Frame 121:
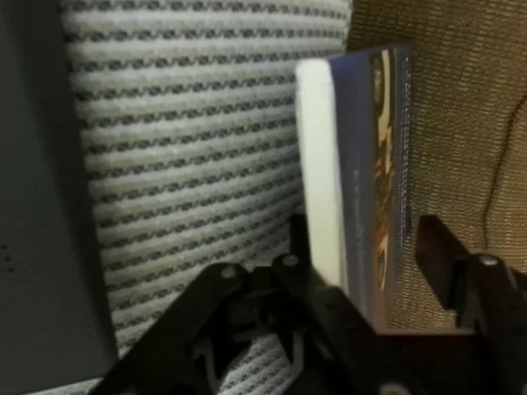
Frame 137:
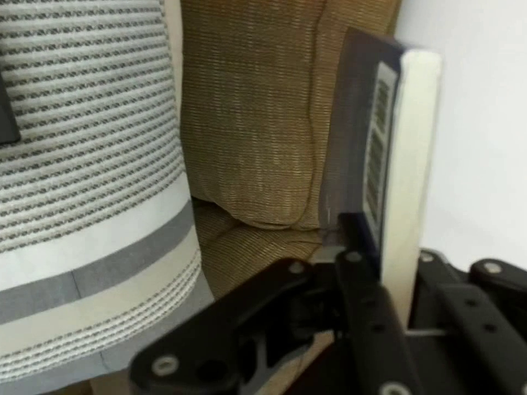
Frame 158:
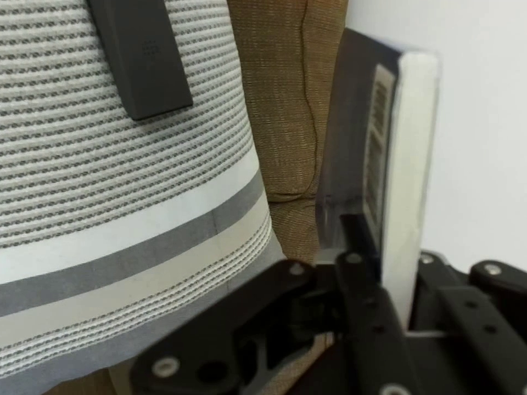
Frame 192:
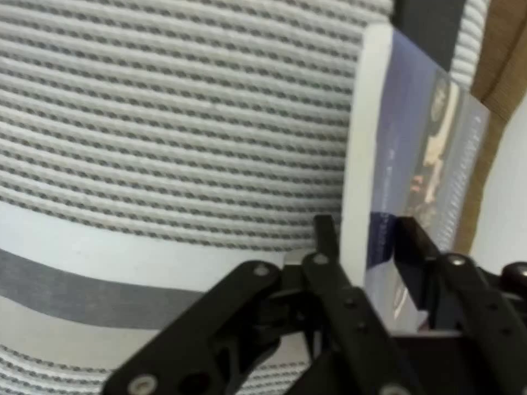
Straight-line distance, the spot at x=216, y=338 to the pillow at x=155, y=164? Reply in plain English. It's about 9.9 cm.
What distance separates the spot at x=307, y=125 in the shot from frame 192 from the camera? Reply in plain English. Looks like 17.8 cm.
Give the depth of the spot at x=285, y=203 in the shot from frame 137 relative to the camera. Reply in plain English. I'd estimate 49.5 cm.
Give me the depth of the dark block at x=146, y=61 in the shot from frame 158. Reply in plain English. About 25.5 cm from the camera.
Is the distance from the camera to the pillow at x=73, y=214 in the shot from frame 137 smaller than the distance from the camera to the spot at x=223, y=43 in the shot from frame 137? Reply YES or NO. YES
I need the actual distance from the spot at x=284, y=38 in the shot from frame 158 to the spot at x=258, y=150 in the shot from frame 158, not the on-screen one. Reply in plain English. About 15.2 cm, straight-line.
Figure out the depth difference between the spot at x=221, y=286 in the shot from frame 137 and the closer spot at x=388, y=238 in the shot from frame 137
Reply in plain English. Roughly 40.9 cm.
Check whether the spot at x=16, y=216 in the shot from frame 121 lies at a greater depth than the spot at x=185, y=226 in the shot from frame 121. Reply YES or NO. NO
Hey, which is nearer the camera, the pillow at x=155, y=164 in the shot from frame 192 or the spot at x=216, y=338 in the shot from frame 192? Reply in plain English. It looks like the spot at x=216, y=338 in the shot from frame 192 is nearer.
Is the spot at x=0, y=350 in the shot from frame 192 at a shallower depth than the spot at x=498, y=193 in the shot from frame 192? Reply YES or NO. YES
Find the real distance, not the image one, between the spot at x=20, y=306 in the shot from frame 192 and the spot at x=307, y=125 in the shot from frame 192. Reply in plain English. Looks like 15.7 cm.
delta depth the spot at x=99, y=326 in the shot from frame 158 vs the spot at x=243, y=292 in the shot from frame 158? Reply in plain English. 19.9 cm behind.
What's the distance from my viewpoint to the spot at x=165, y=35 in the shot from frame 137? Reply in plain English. Estimated at 27.5 cm.
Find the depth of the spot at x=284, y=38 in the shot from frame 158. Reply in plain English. The spot at x=284, y=38 in the shot from frame 158 sits about 52.8 cm away.
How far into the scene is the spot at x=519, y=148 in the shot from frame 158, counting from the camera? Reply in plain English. About 57.6 cm from the camera.
